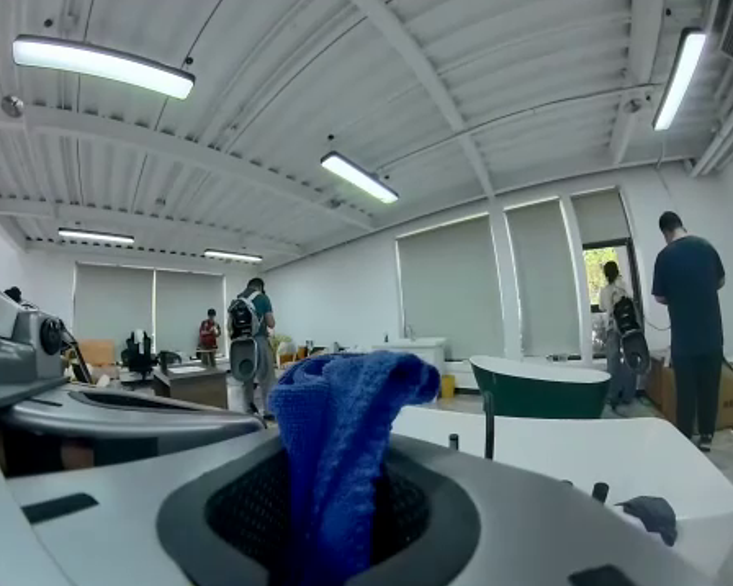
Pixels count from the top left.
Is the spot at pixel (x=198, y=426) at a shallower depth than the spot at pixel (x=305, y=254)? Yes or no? Yes
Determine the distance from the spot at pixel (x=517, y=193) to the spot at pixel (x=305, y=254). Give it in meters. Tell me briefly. Best guess: 3.86 m.
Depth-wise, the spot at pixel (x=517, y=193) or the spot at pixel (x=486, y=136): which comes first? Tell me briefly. The nearer one is the spot at pixel (x=486, y=136).
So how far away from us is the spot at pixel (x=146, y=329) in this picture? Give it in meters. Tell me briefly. I'd say 3.77 m.
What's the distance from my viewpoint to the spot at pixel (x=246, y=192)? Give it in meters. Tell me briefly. Maybe 2.91 m.
